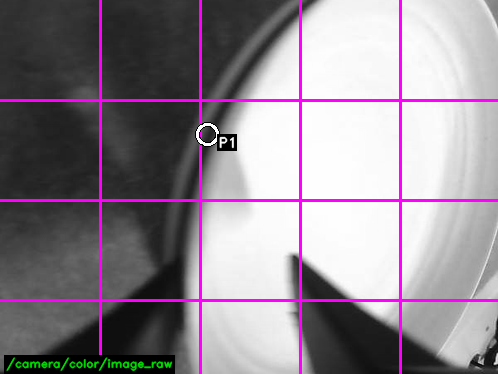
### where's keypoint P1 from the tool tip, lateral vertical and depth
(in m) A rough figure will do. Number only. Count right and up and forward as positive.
-0.01, 0.04, 0.03

